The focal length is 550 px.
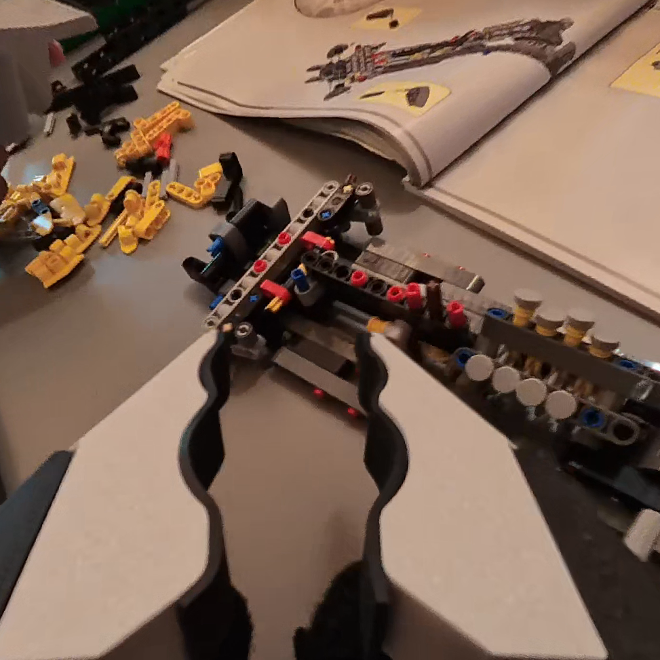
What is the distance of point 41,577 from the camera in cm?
6.6

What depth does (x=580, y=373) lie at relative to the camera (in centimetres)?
16.6

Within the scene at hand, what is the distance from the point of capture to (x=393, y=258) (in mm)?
236

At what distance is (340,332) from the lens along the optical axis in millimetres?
223

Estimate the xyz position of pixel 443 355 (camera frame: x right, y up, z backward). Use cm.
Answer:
(4.0, -1.1, -19.6)

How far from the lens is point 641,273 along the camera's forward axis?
0.697 ft

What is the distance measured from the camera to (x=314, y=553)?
17.5cm

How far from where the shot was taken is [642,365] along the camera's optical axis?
16.1 cm

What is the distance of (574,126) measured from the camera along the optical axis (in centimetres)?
26.9

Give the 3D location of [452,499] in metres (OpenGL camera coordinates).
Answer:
(0.019, -0.027, -0.082)

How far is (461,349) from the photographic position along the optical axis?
176 mm
